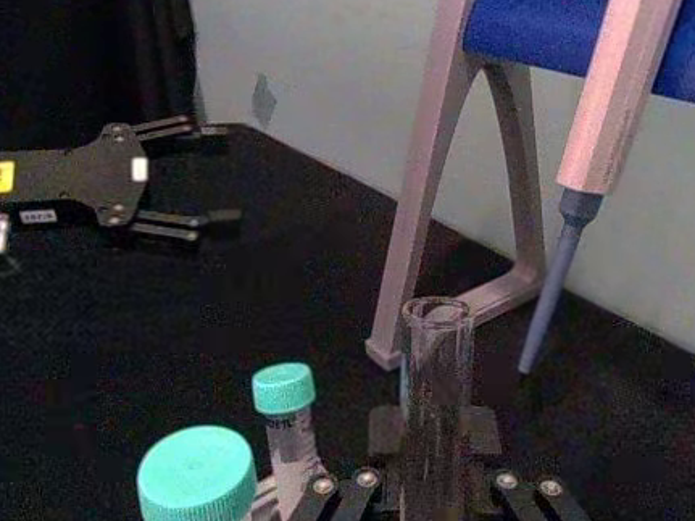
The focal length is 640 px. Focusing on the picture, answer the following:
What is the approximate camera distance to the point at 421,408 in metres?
0.141

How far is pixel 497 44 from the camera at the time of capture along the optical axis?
12.97 inches

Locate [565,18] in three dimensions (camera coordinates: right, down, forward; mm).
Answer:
(105, -117, 294)

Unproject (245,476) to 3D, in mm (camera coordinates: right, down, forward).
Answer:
(-30, 64, 195)

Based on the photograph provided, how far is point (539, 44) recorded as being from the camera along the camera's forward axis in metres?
0.307

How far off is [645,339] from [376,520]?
1.190 ft

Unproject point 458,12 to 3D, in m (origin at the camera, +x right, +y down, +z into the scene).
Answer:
(0.062, -0.138, 0.341)

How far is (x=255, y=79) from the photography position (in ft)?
2.787

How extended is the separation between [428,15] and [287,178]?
0.256 metres

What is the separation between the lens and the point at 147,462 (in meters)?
0.199

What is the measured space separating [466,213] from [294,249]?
0.527 feet

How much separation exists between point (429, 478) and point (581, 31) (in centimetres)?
23.2

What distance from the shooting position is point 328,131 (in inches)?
29.16

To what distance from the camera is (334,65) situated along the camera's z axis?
0.686 m

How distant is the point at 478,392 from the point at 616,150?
0.197 meters

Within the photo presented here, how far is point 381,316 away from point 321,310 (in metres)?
0.079

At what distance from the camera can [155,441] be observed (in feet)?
1.244

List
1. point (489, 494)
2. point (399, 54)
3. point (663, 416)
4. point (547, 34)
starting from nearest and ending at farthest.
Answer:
1. point (489, 494)
2. point (547, 34)
3. point (663, 416)
4. point (399, 54)

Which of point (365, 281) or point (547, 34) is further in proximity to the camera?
point (365, 281)

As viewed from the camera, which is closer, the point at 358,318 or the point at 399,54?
the point at 358,318

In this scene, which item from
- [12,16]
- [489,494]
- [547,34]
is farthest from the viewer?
[12,16]

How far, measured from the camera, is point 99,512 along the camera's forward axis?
0.338 metres

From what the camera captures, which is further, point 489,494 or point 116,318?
point 116,318
